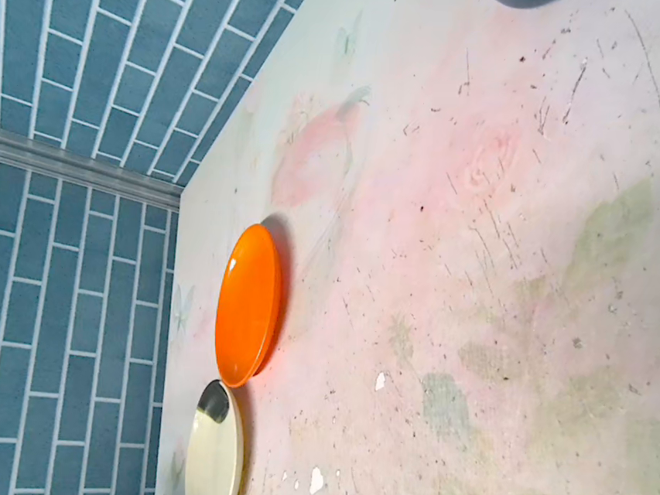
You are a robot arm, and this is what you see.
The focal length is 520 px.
distant one of the point at (84, 441), the point at (254, 424) ... point at (84, 441)
which nearer the point at (514, 305) or the point at (185, 56) ... point at (514, 305)
the point at (148, 122) camera range (millimeters) ... 839
distance the point at (254, 424) to the point at (514, 305) (millimeters) ... 319
far object the point at (237, 152) vs the point at (494, 271) ... point at (237, 152)
dist the point at (148, 122) to the point at (494, 271) (millimeters) ... 690
